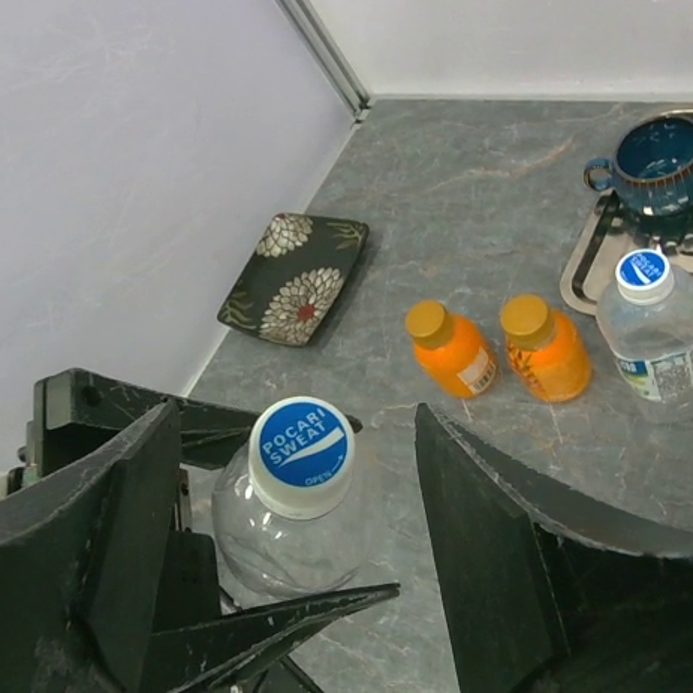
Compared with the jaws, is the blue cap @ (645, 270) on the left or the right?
right
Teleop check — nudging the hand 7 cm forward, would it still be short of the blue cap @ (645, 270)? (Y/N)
Y
